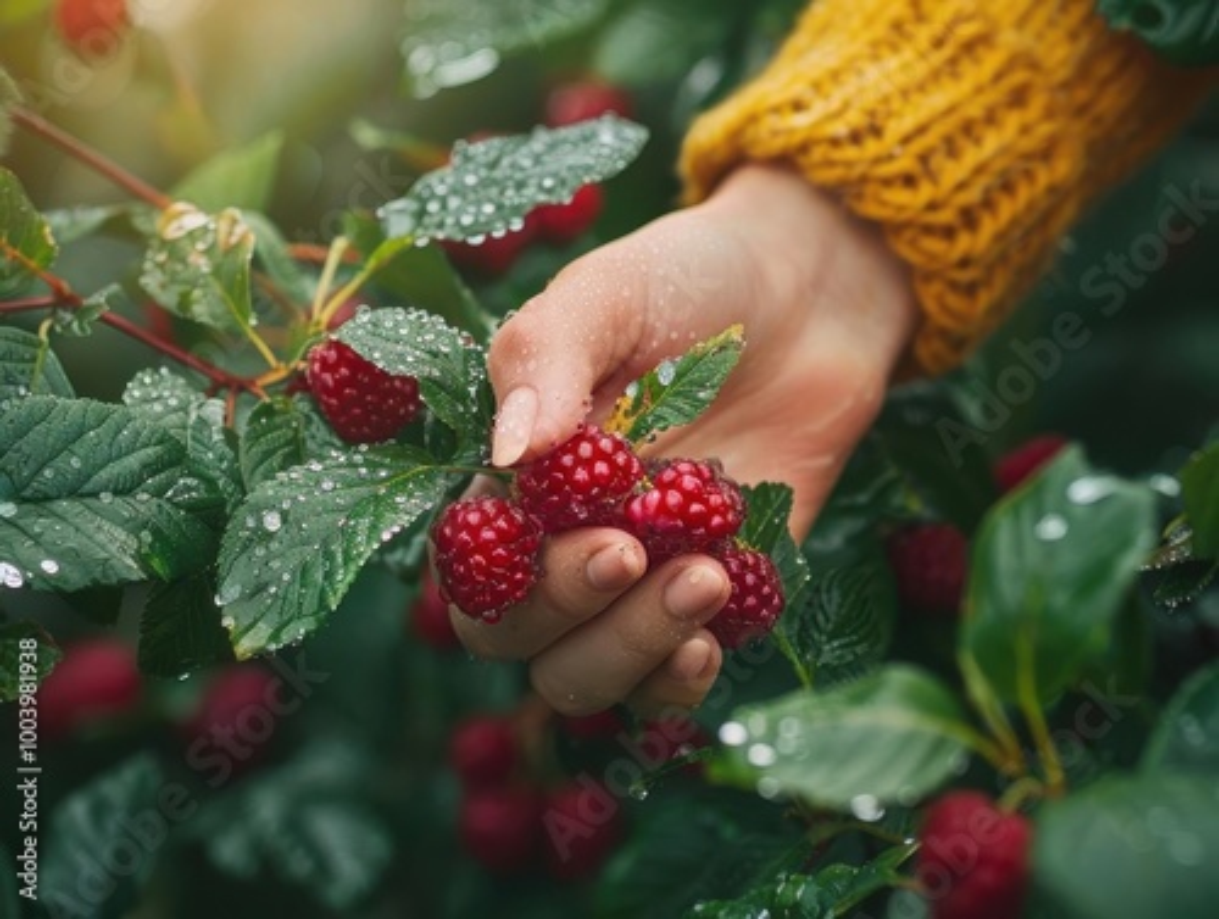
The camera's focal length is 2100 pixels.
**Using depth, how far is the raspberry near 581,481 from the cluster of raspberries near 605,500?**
~0.6 cm

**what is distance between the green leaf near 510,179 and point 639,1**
~15.4 cm

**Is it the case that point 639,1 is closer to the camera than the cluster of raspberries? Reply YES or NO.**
NO

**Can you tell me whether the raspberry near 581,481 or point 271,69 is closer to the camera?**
The raspberry near 581,481

